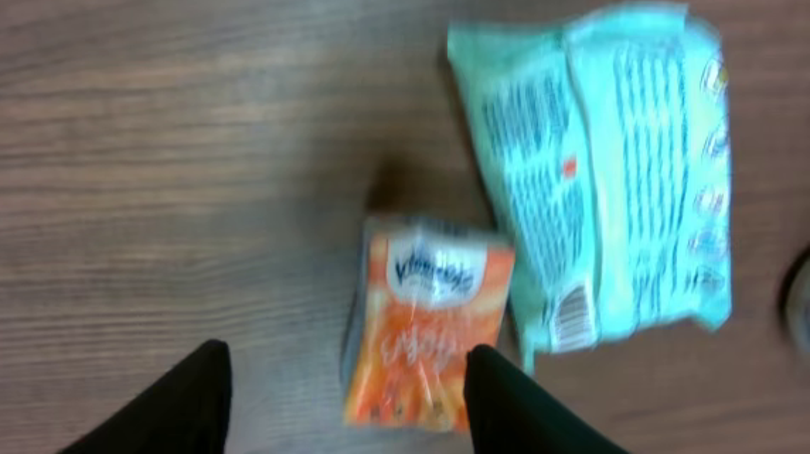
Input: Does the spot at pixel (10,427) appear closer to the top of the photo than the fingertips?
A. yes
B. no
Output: B.
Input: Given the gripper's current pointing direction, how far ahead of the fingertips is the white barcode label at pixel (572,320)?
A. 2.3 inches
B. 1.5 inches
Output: A.
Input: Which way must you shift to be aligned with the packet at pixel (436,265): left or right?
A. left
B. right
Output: B.
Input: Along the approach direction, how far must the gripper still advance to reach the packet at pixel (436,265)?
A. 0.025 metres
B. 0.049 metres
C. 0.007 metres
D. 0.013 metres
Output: B.
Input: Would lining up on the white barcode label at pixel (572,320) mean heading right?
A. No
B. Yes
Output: B.
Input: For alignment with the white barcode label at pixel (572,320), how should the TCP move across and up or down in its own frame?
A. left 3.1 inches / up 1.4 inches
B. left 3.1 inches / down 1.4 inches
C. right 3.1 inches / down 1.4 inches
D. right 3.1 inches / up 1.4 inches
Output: C.
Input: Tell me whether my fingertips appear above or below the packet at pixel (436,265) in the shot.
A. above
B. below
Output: B.
